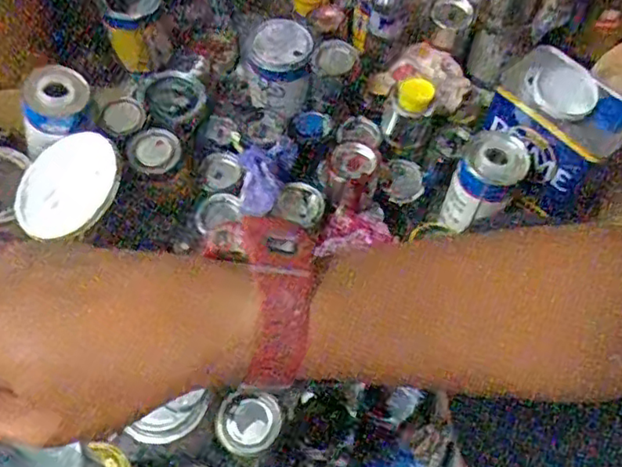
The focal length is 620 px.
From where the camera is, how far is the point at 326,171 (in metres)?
0.871

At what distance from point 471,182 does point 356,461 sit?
37.3 centimetres

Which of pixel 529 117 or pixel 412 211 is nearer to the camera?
pixel 529 117

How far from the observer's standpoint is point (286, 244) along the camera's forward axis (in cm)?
27.5

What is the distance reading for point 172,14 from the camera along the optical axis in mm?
1001

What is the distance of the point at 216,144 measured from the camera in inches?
36.09

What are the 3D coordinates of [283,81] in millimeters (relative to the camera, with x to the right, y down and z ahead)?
(-42, -228, 935)

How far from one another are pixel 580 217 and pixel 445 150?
0.691 feet

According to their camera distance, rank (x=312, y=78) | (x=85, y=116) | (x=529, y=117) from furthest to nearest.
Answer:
(x=312, y=78) > (x=85, y=116) > (x=529, y=117)

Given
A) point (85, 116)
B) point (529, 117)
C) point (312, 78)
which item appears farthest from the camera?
point (312, 78)

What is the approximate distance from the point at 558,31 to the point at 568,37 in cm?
2.2

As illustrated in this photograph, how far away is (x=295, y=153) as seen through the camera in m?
0.878

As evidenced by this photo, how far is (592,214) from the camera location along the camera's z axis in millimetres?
804

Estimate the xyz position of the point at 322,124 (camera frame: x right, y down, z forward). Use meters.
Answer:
(0.017, -0.167, 0.957)

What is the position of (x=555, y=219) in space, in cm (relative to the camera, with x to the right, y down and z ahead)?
(32.0, -1.9, 81.2)

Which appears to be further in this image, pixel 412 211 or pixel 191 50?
pixel 191 50

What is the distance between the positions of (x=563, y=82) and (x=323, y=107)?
1.150 ft

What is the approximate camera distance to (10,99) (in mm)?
871

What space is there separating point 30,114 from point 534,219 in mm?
658

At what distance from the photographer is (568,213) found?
2.648 feet

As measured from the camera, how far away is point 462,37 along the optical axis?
98.2 cm

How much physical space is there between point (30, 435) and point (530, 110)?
0.659 m

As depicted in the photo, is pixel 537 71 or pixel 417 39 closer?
pixel 537 71
